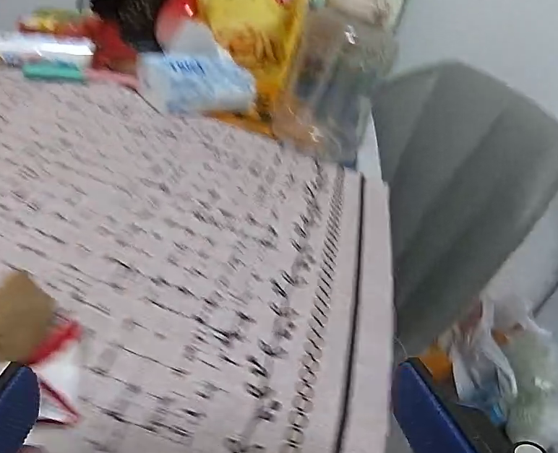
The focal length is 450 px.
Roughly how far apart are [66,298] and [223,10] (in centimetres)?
53.8

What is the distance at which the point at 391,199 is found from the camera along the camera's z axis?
90.8cm

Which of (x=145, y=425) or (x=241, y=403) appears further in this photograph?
(x=241, y=403)

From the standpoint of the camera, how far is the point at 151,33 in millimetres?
777

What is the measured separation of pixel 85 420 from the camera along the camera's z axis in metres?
0.203

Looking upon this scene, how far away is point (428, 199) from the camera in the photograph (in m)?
0.841

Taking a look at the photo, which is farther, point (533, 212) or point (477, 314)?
point (477, 314)

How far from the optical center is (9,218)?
29.8 centimetres

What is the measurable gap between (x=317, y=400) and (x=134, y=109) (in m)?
0.400

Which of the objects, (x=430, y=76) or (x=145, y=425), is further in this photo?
(x=430, y=76)

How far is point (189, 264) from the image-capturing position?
0.327 meters

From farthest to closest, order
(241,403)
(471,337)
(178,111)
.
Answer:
(471,337), (178,111), (241,403)

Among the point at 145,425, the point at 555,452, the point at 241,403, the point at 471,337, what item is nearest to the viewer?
the point at 145,425

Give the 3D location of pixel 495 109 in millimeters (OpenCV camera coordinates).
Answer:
(423, -223, 766)

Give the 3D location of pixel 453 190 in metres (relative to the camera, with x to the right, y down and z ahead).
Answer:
(0.332, -0.069, 0.797)

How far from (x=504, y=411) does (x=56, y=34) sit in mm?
1126

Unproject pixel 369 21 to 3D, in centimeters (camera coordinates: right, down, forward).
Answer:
(10.9, -23.1, 46.1)

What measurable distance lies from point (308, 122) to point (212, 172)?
15.0cm

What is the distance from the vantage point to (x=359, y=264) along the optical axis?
0.400 m

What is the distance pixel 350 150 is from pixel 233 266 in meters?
0.281

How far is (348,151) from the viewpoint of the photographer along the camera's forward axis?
1.816 feet

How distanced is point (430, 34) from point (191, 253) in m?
0.792

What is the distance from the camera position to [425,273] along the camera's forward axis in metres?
0.796
